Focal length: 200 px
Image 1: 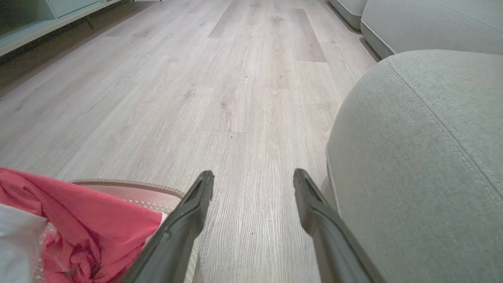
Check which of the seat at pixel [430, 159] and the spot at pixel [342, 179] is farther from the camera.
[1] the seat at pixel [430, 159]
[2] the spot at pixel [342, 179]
[2]
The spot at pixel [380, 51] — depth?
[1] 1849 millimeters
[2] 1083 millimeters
[2]
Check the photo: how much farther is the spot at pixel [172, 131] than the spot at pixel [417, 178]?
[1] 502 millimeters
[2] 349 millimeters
[1]
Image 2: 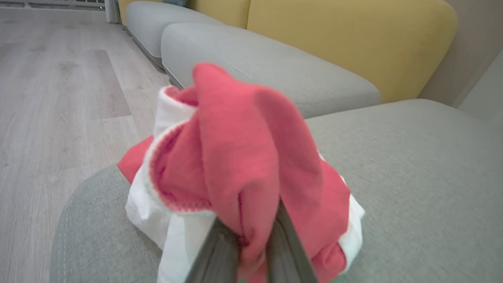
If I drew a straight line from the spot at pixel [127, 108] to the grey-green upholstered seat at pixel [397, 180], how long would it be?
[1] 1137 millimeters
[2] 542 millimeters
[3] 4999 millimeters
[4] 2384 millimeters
[1]
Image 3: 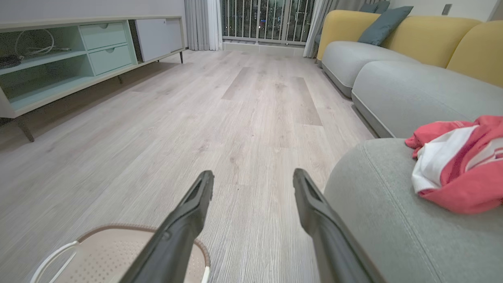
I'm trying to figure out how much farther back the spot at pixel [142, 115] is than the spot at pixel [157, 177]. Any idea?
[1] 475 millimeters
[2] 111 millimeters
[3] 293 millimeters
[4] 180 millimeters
[1]
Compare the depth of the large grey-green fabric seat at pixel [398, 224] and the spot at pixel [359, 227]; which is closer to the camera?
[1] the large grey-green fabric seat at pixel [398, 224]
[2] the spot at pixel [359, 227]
[1]
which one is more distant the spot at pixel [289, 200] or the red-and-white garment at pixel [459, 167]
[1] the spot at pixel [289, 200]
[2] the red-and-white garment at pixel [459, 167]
[1]
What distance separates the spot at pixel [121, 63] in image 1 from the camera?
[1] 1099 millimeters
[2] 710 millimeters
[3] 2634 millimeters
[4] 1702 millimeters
[1]
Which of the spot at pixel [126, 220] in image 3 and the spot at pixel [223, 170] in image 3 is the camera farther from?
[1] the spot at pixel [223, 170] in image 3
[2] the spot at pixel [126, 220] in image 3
[1]
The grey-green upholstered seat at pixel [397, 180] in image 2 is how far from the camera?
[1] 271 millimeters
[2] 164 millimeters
[1]
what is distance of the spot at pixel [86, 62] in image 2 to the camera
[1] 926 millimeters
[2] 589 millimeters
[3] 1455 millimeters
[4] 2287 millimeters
[3]
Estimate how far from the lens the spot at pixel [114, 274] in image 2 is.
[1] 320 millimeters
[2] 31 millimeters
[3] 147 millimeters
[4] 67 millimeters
[3]
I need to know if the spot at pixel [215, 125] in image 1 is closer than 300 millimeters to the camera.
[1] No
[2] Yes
[1]
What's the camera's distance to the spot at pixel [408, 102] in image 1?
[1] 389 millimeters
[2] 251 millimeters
[2]
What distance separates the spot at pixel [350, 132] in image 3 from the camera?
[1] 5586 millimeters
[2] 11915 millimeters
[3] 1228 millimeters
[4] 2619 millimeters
[3]
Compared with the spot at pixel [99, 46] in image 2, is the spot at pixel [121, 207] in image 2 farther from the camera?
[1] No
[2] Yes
[1]
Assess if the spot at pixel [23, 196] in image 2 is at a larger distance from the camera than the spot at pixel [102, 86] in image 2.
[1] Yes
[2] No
[2]
